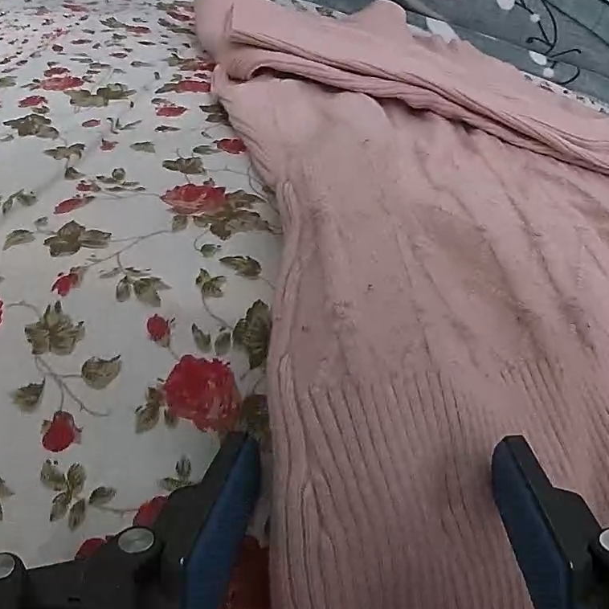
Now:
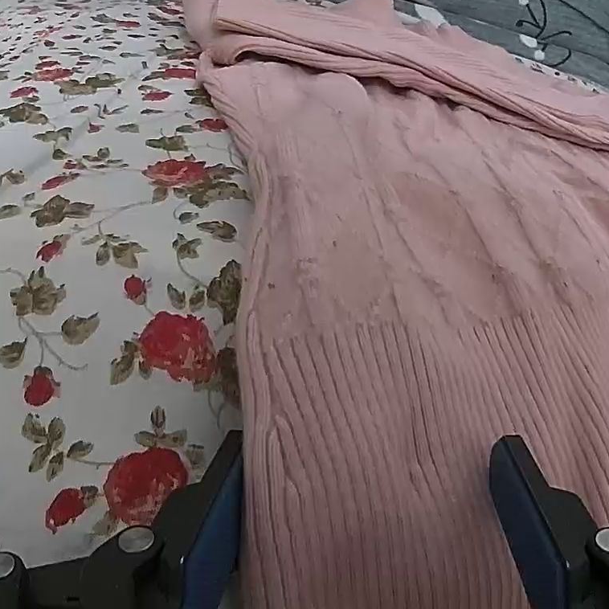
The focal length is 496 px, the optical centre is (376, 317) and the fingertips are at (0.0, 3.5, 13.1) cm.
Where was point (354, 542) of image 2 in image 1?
[387, 588]
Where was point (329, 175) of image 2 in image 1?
[357, 208]
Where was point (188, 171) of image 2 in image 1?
[207, 198]
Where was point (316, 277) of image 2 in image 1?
[352, 323]
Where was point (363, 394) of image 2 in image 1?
[398, 443]
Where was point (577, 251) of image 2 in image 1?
[597, 289]
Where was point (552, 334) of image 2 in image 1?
[574, 375]
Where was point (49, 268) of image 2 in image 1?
[66, 303]
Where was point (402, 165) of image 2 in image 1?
[425, 195]
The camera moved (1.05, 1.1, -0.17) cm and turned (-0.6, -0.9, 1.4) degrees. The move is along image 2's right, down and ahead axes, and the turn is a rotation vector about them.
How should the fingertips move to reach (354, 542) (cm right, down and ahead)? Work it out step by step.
Same point in image 1: (387, 588)
Lens distortion: too large to triangulate
Depth by eye ≈ 9.8 cm
Right of the camera ≈ -0.5 cm
Down from the camera ≈ 4.8 cm
From the fingertips = (right, down, depth) − fingertips = (-0.5, 4.8, 9.8) − (0.0, 3.5, 13.1) = (-0.5, 1.3, -3.3) cm
Would the fingertips close on that exact spot? maybe
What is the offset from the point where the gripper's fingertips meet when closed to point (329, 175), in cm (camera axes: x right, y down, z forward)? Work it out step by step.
Same point in image 1: (357, 208)
Lens distortion: small
With the camera's turn undone = (357, 208) rotated by (0.6, 0.9, -1.4) degrees = (362, 203)
Parallax in x = 362 − 329 = 33 px
Pixels from centre = 362 − 376 = -14 px
Depth = (focal length × move right − pixels from centre × move ahead) / parallax = (496 × 1.05 − (-14) × (-0.17)) / 33 = (520.8 − 2.38) / 33 = 518.42 / 33 = 15.7 cm
Right of the camera ≈ -1.6 cm
Down from the camera ≈ -4.7 cm
From the fingertips = (right, down, depth) − fingertips = (-1.6, -4.7, 15.7) − (0.0, 3.5, 13.1) = (-1.6, -8.2, 2.6) cm
Would the fingertips close on that exact spot? no
